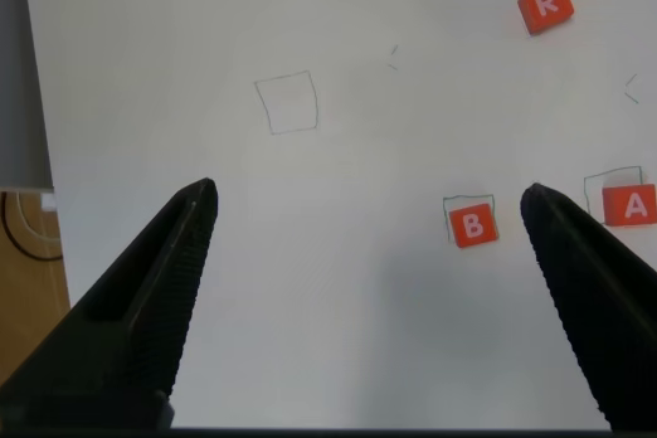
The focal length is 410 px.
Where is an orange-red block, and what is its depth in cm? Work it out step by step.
Pixel: (472, 218)
Opposite edges: (454, 230), (494, 220)
Size in the image = sqrt((494 - 454)**2 + (230 - 220)**2) = 41 px
Actual size ~ 3.2 cm
Distance from the camera = focal length * actual size / size in the image = 410 * 3.2 / 41 = 32.0 cm
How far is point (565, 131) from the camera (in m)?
0.316
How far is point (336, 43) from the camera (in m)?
0.343
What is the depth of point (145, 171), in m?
0.372
